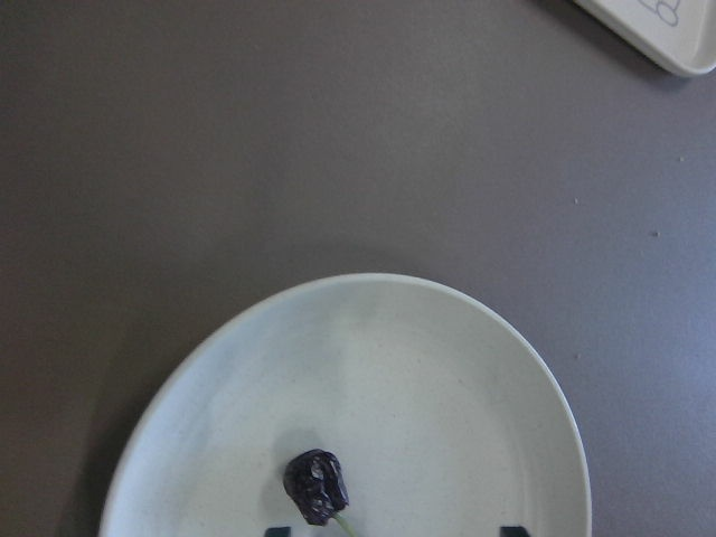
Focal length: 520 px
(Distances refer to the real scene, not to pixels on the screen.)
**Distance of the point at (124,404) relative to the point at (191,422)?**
roughly 1 inch

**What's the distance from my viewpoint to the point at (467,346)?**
roughly 9 inches

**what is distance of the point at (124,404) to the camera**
roughly 7 inches

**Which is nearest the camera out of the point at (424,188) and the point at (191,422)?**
the point at (191,422)

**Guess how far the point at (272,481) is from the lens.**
roughly 8 inches

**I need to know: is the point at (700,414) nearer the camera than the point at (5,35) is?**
no

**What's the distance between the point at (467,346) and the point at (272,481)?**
roughly 4 inches

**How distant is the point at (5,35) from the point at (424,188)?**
roughly 7 inches

